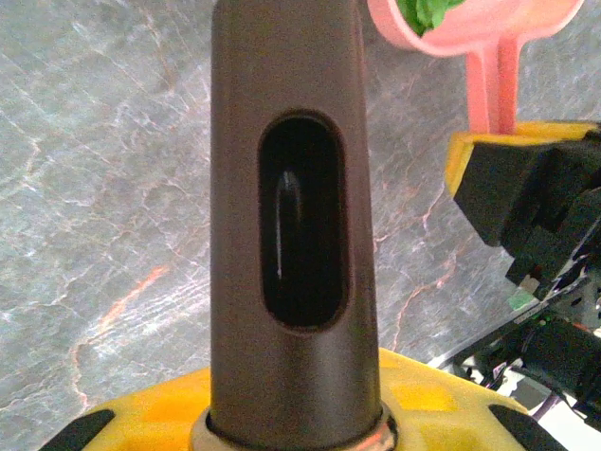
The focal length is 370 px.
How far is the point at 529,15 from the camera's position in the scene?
22.8 centimetres

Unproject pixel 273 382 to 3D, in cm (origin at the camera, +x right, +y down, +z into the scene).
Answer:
(-0.4, 2.2, 5.2)

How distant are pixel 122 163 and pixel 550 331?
1.308ft

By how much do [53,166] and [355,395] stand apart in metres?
0.209

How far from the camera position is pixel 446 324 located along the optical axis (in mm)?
343

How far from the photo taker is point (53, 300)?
0.705 feet

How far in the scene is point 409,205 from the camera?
292 mm

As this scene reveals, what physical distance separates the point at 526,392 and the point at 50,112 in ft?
1.612

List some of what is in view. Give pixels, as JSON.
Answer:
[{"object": "brush", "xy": [291, 188]}]

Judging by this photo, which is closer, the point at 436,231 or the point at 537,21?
the point at 537,21

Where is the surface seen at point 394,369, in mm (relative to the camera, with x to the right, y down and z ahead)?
(20, 30, 79)

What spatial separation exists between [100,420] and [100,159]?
0.178 metres

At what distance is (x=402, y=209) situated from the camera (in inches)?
11.44

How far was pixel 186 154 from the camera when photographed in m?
0.222

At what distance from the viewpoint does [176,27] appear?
0.203 meters

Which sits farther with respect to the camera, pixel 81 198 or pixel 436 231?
pixel 436 231

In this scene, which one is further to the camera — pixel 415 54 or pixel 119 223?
pixel 415 54

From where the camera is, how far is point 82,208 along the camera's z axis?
0.684 ft
